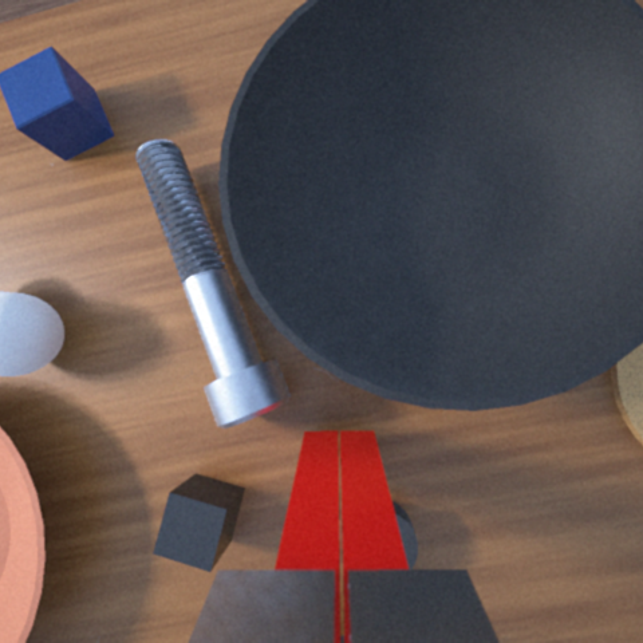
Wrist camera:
Identify whether the bolt located at column 209, row 292 is left or right of the gripper in the image.
[A] left
[B] right
=> [A] left
In the gripper's camera frame: up or down to point at the cube located at column 198, row 521?
[A] up
[B] down
=> [B] down
pointing at the bowl located at column 468, row 192: required horizontal and vertical move
[A] 0.056 m right, then 0.109 m up
[B] 0.056 m left, then 0.109 m down
[C] 0.056 m left, then 0.109 m up
[D] 0.056 m right, then 0.109 m down
=> [A] 0.056 m right, then 0.109 m up
The cube located at column 54, row 105 is on the left or the right of the end effector?
[A] right
[B] left
=> [B] left
Estimate how far the cube located at column 198, row 521 sits to the left or right of the gripper tips.
[A] 0.053 m right
[B] 0.053 m left
=> [B] 0.053 m left
camera to the cube located at column 54, row 105 distance pls
[A] 0.110 m
[B] 0.225 m
[C] 0.157 m
=> [C] 0.157 m
Please say if the surface at column 44, row 429 is on the left or right of the tool.
[A] right
[B] left
=> [B] left
